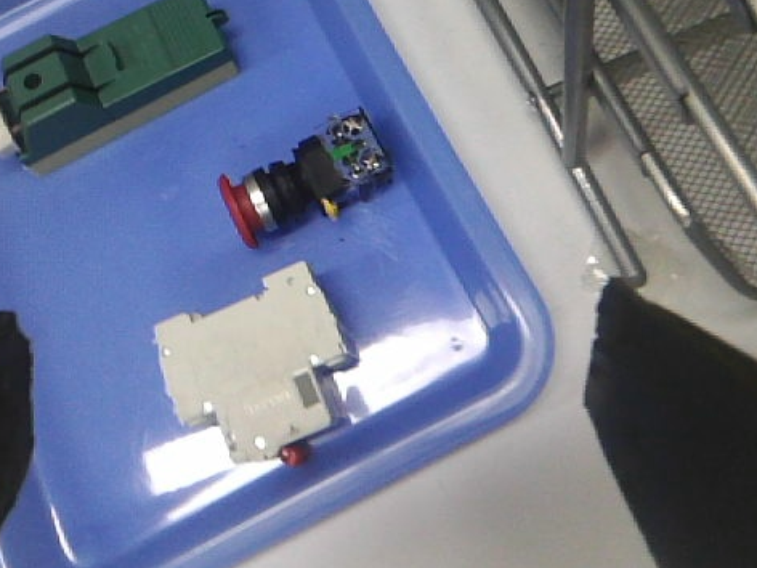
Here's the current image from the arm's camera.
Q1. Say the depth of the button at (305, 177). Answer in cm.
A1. 36

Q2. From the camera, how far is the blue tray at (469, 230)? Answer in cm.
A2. 34

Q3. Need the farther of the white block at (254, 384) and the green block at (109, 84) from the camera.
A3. green block

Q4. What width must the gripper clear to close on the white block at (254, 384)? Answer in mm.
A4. 76

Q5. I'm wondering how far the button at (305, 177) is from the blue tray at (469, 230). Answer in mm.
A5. 76

